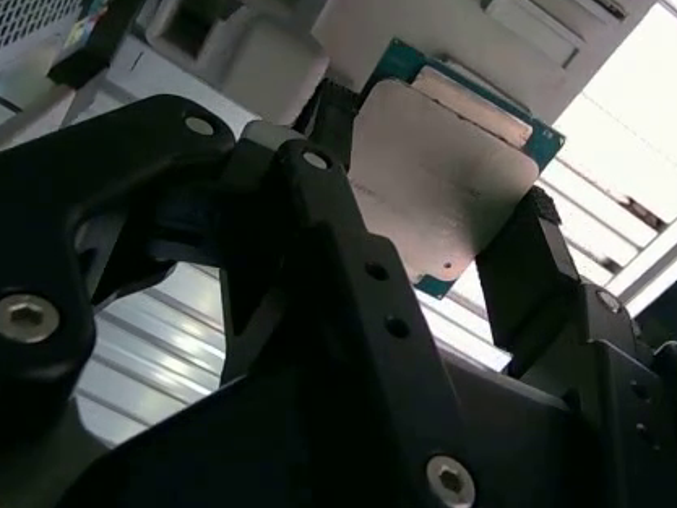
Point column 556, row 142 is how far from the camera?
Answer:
14.0 cm
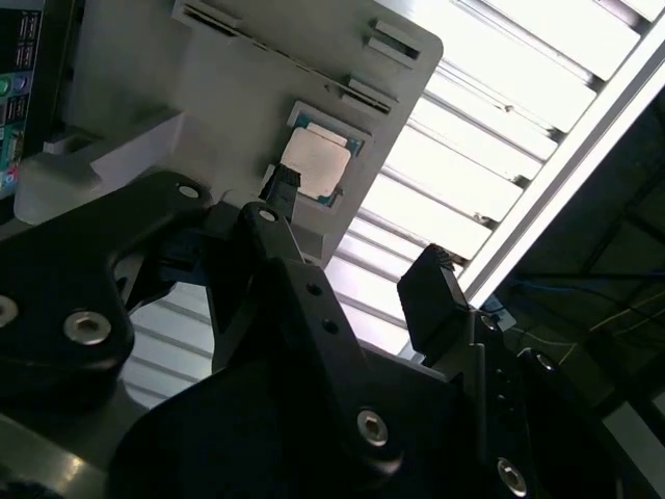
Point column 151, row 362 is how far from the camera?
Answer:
40.4 cm
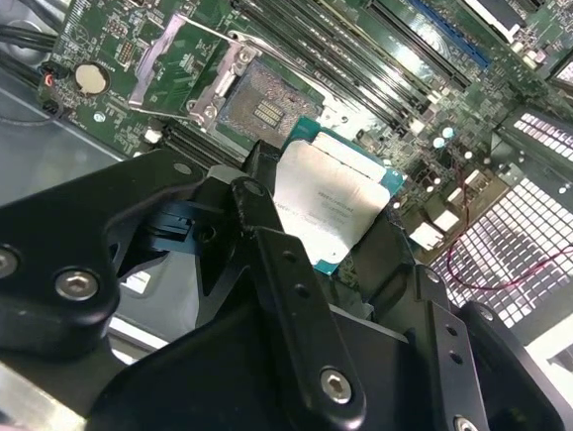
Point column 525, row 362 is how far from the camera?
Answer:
9.9 cm
